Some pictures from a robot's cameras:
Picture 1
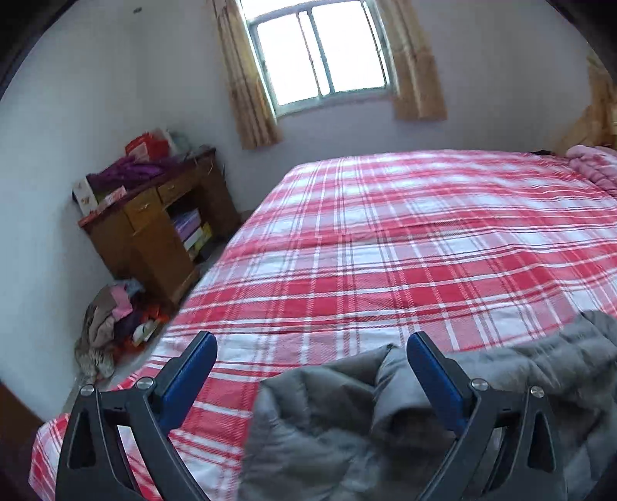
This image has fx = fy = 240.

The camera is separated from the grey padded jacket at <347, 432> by 6.0 inches.
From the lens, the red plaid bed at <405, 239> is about 14.7 inches away.
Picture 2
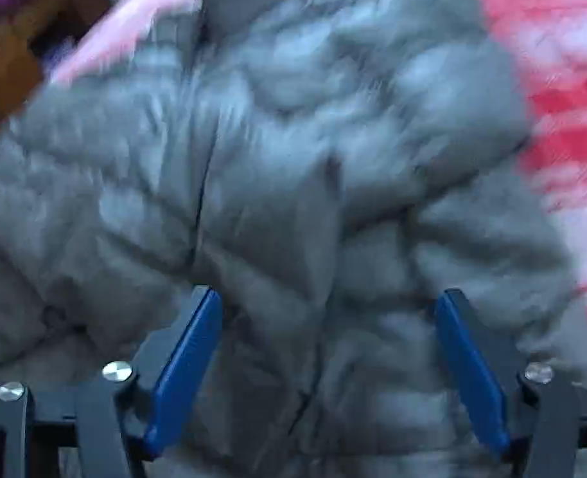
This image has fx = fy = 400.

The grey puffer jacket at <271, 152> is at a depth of 7.7 inches.
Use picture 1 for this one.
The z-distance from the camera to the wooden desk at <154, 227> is 46.3 inches.
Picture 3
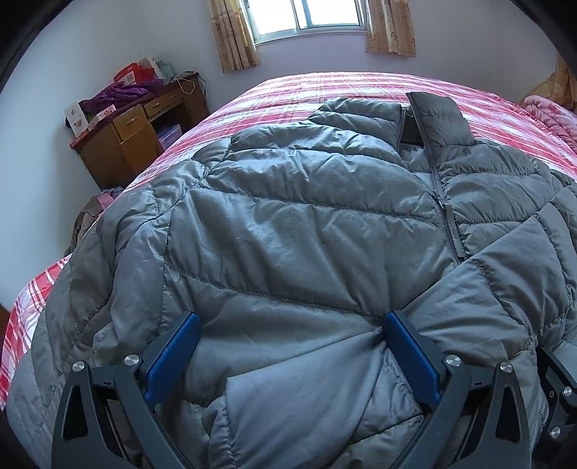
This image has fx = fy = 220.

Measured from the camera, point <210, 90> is 63.2 inches away.
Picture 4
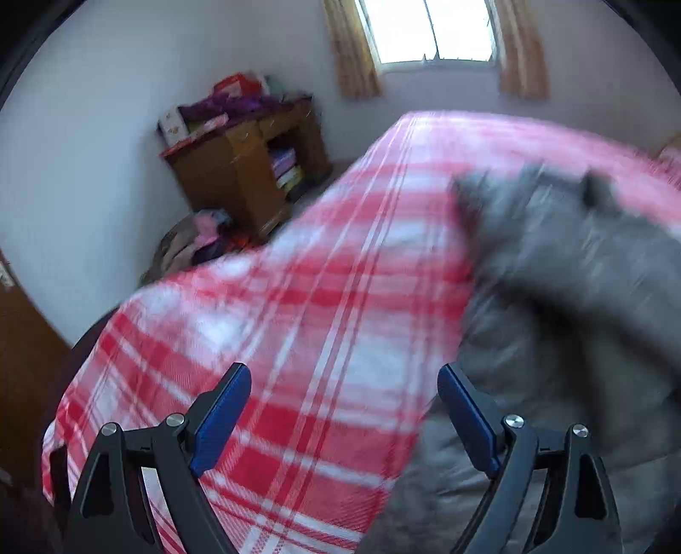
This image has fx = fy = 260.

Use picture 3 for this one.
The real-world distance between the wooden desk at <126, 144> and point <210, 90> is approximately 42.7 inches.
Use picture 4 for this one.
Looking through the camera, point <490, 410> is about 2.9 inches away.
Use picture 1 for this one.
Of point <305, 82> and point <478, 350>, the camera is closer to point <478, 350>.
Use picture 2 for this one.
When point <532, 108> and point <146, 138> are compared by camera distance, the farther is point <146, 138>.
